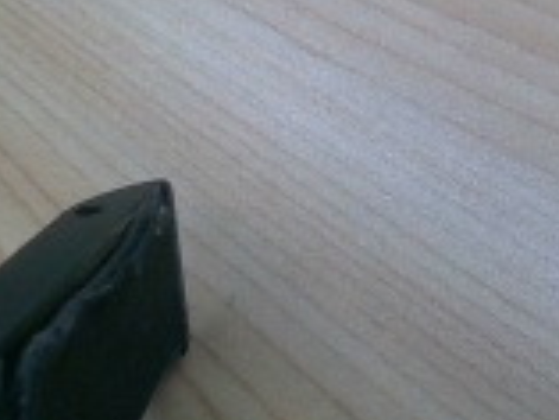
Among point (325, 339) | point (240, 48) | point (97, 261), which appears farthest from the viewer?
point (240, 48)

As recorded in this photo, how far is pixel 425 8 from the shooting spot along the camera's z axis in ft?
0.41

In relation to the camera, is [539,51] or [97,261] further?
[539,51]

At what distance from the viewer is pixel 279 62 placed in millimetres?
125

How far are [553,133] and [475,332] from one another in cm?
3.3

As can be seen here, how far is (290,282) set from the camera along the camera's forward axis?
110 millimetres

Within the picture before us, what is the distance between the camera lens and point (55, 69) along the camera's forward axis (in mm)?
132

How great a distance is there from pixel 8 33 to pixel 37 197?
32 millimetres

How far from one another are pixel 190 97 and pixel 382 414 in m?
0.06

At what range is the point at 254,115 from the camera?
12.2cm

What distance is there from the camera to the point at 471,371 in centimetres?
10.0

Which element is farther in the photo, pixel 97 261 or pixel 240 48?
pixel 240 48

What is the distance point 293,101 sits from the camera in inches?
4.79

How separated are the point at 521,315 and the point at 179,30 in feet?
0.23

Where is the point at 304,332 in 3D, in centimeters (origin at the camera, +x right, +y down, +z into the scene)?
(0.4, 1.6, 10.7)

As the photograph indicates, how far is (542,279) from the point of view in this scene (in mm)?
103

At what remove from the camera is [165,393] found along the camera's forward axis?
0.11 metres

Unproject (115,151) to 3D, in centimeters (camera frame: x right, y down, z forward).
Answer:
(-2.4, -0.9, 12.3)

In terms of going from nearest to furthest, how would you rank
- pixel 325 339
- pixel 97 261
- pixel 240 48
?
pixel 97 261
pixel 325 339
pixel 240 48

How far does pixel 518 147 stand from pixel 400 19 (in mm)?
30

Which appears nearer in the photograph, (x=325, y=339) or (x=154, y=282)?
(x=154, y=282)

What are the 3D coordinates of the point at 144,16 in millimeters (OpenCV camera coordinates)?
(-22, -32, 133)
